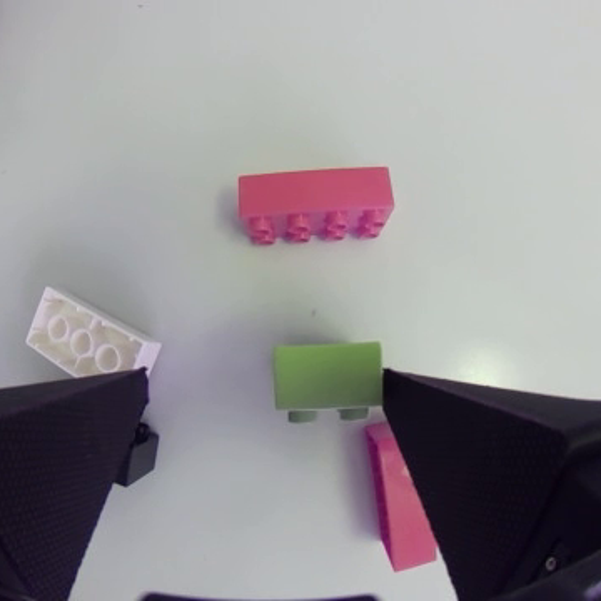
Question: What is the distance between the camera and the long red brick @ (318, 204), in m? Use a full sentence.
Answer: The long red brick @ (318, 204) is at a depth of 0.149 m.

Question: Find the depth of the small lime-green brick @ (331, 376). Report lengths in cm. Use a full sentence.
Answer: Along the camera's viewing axis, the small lime-green brick @ (331, 376) is 10.6 cm out.

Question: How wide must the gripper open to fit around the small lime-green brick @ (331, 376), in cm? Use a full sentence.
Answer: The physical width of the small lime-green brick @ (331, 376) comes out to 1.9 cm.

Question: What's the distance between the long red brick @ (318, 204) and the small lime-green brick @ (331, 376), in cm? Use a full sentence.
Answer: The 3D distance between the long red brick @ (318, 204) and the small lime-green brick @ (331, 376) comes to 7.2 cm.

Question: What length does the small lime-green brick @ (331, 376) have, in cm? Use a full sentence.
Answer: Physically, the small lime-green brick @ (331, 376) is about 3.1 cm in length.

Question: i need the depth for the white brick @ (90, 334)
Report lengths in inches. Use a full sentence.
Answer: The depth of the white brick @ (90, 334) is 6.3 in.

